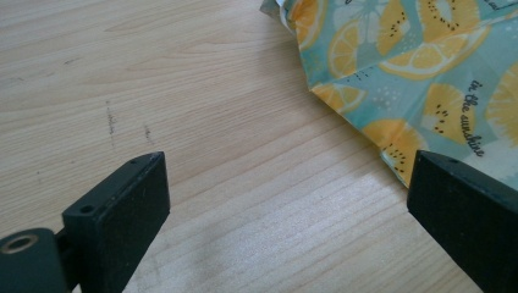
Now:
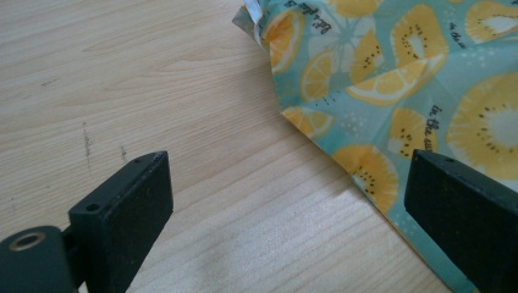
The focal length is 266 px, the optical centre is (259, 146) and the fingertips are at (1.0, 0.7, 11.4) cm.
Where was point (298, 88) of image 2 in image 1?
[326, 62]
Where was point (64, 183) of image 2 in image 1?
[88, 159]
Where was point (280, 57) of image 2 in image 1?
[306, 33]
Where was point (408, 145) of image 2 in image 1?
[443, 122]
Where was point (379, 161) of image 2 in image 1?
[411, 138]
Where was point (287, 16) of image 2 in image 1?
out of view
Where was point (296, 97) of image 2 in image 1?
[324, 71]
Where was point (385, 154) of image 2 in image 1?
[418, 130]
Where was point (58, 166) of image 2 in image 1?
[82, 142]
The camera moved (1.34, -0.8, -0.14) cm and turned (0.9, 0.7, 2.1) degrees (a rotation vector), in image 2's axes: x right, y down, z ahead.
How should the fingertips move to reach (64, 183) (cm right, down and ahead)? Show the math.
In image 1: (88, 159)
Lens distortion: small
With the camera's turn undone = (88, 159) rotated by (-0.9, -0.7, -2.1) degrees = (84, 170)
Shift in x = 84 - 64 = 20 px
Pixels from centre = 84 - 259 = -175 px
Depth = (focal length · move right - pixels from centre · move ahead) / shift = (266 · 1.34 - (-175) · (-0.14)) / 20 = (356.44 - 24.5) / 20 = 331.94 / 20 = 16.6 cm
Right of the camera = (x - centre x) · depth / focal length = (64 - 259) · 16.6 / 266 = -12.2 cm
Down from the camera = (y - centre y) · depth / focal length = (183 - 146) · 16.6 / 266 = 2.3 cm
Offset = (right, down, depth) - fingertips = (-12.2, 2.3, 16.6) - (1.0, 0.7, 11.4) = (-13.2, 1.6, 5.2) cm
Would closing now pinch that exact spot? no
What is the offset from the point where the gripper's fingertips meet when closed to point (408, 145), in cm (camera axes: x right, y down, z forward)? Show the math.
In image 1: (443, 122)
Lens distortion: small
With the camera's turn undone = (443, 122) rotated by (-0.9, -0.7, -2.1) degrees = (437, 120)
Shift in x = 437 - 408 = 29 px
Pixels from centre = 437 - 259 = 178 px
Depth = (focal length · move right - pixels from centre · move ahead) / shift = (266 · 1.34 - 178 · (-0.14)) / 29 = (356.44 - (-24.92)) / 29 = 381.36 / 29 = 13.2 cm
Right of the camera = (x - centre x) · depth / focal length = (408 - 259) · 13.2 / 266 = 7.4 cm
Down from the camera = (y - centre y) · depth / focal length = (145 - 146) · 13.2 / 266 = 0.0 cm
Offset = (right, down, depth) - fingertips = (7.4, 0.0, 13.2) - (1.0, 0.7, 11.4) = (6.4, -0.7, 1.8) cm
Would closing now pinch that exact spot? no
